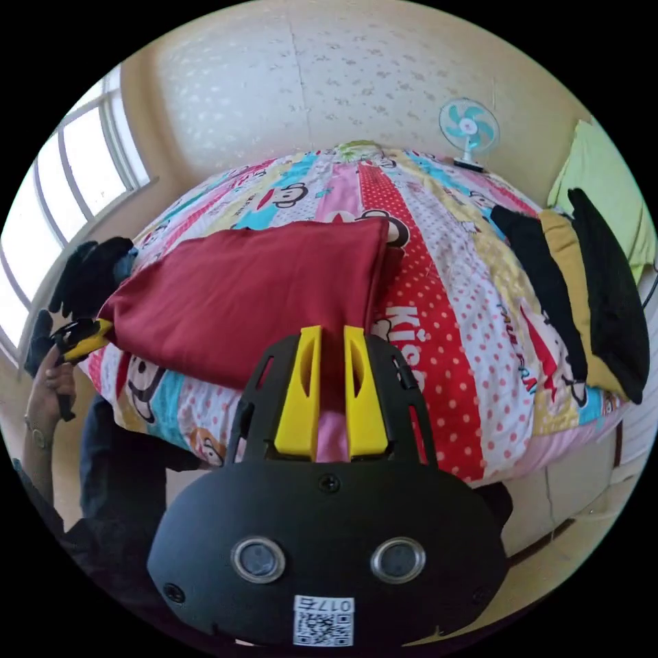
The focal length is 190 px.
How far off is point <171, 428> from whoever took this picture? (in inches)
6.7 inches
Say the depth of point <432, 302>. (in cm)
22.0 centimetres
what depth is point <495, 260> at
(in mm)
265 millimetres
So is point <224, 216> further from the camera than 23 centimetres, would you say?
yep
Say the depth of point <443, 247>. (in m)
0.287 metres
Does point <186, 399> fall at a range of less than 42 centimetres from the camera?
yep
